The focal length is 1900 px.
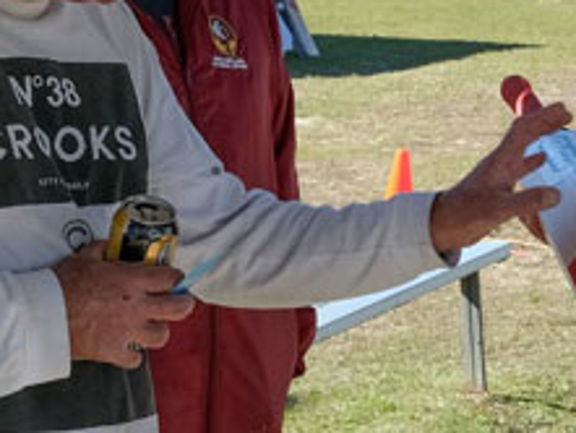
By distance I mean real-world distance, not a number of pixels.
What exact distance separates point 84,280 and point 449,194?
714 mm

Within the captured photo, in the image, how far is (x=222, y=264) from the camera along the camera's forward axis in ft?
8.64

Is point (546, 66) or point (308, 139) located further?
point (546, 66)

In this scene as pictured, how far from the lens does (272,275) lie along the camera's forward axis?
2.65m

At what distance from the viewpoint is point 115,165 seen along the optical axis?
7.55 ft

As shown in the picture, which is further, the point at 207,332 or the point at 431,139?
the point at 431,139

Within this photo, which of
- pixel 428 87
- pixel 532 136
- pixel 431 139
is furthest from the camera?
pixel 428 87

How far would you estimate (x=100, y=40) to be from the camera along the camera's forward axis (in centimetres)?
235

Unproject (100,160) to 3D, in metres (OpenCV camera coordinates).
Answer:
(-0.22, -0.07, 2.27)

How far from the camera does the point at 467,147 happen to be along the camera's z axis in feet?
41.5

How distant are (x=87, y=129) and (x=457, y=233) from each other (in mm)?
610

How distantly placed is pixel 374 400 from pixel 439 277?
0.69 meters

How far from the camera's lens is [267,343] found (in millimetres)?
3139

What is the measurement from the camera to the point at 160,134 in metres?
2.54

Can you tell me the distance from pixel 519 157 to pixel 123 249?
70cm

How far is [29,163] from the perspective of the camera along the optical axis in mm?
2165

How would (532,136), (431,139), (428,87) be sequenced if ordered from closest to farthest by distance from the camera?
(532,136) < (431,139) < (428,87)

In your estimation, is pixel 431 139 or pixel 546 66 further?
pixel 546 66

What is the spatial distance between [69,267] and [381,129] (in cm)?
1140

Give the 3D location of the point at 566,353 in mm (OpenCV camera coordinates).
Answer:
(1123, 551, 7580)

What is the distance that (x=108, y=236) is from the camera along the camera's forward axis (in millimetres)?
2213

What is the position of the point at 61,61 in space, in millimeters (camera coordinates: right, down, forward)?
(-267, -183, 2259)

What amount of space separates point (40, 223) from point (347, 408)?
15.6 feet
